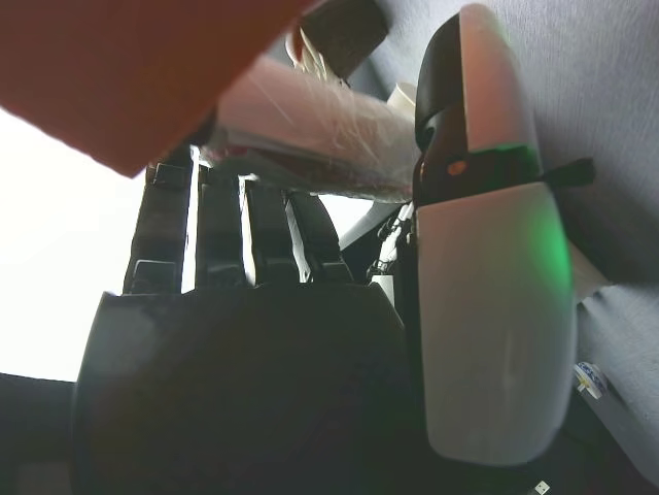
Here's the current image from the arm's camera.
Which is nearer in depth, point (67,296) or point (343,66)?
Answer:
point (343,66)
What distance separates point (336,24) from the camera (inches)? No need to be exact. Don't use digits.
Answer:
ten inches
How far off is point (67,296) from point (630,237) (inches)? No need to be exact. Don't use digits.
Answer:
twenty-seven inches
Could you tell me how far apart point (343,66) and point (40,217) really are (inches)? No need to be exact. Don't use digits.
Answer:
seventeen inches
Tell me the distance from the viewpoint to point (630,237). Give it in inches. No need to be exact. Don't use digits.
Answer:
five inches
